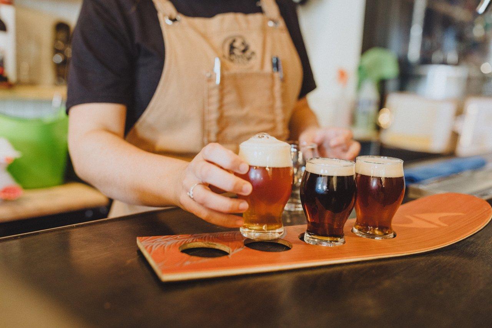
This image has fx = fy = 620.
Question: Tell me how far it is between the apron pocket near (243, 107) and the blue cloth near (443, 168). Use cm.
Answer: 37.4 cm

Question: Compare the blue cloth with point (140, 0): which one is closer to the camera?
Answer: point (140, 0)

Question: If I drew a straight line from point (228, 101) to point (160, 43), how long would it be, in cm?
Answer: 13.7 cm

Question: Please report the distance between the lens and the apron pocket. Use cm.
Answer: 97.2 cm

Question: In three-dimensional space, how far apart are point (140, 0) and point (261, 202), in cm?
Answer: 40.4 cm

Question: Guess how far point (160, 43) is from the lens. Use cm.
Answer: 88.5 cm

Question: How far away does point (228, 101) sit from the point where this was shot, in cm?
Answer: 94.7 cm

